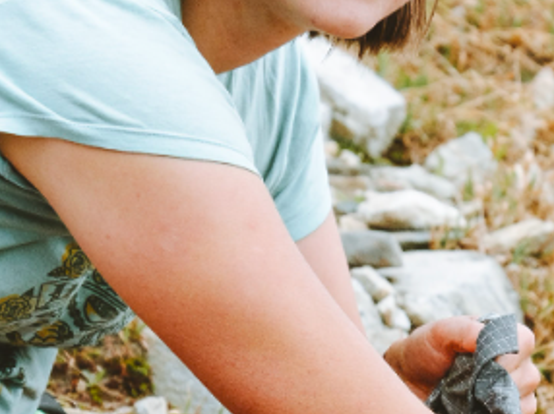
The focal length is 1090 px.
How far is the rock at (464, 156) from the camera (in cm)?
373.8
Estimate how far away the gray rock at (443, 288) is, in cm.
299.8
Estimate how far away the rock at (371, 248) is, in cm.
309.0
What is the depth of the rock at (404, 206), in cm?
333.6
